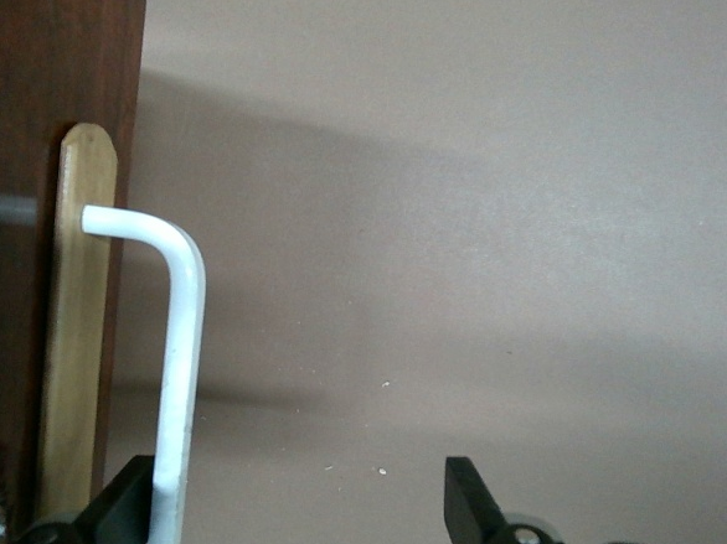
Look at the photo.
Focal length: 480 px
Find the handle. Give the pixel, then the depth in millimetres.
(178, 408), 127 mm
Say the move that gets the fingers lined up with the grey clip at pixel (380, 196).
grey clip not visible
